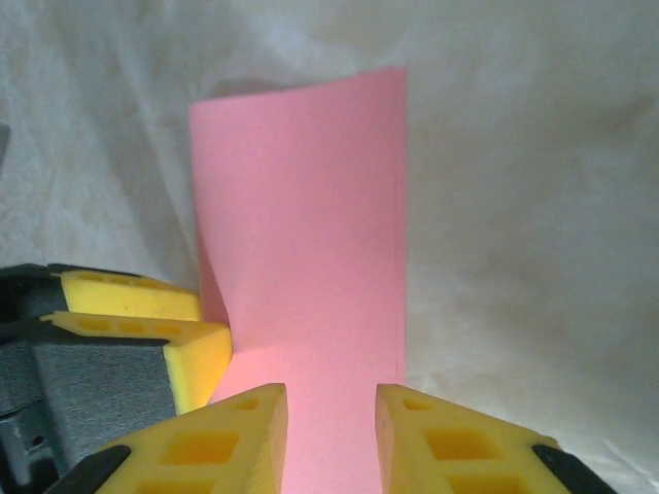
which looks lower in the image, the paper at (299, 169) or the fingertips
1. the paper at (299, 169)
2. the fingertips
2.

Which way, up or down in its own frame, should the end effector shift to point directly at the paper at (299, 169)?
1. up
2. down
1.

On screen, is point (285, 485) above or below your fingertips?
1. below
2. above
1.

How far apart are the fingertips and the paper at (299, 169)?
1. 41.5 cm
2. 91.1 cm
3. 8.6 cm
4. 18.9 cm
3.

